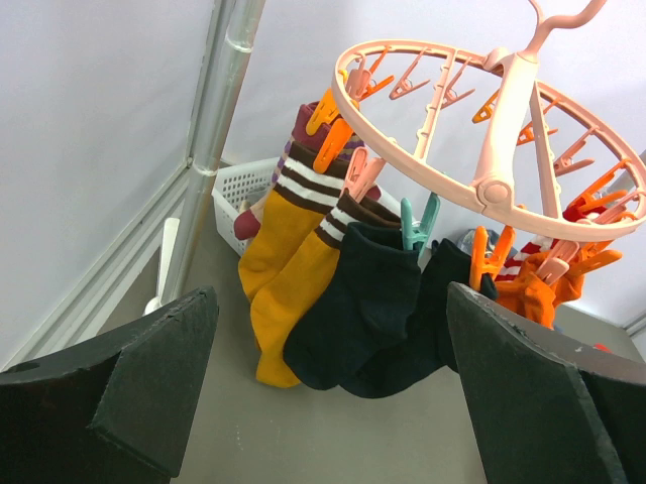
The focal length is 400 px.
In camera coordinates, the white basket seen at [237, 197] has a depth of 693 mm.
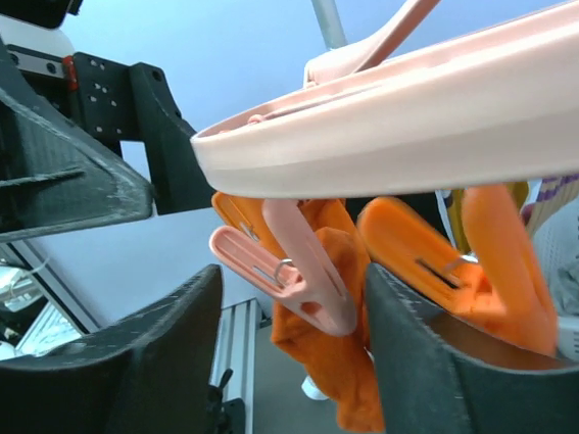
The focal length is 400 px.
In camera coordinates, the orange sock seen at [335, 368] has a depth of 170 mm.
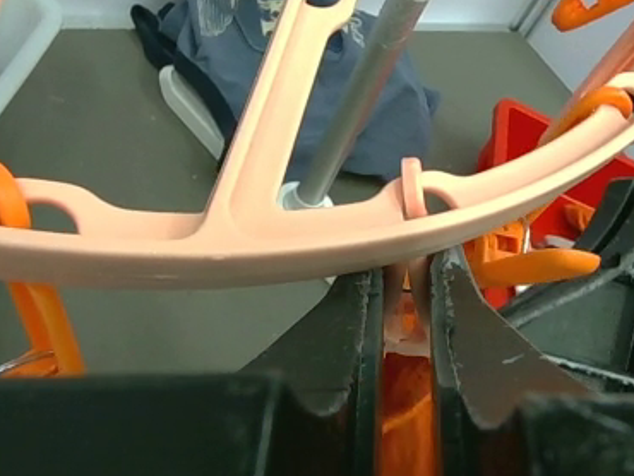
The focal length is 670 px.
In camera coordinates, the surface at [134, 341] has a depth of 480 mm.
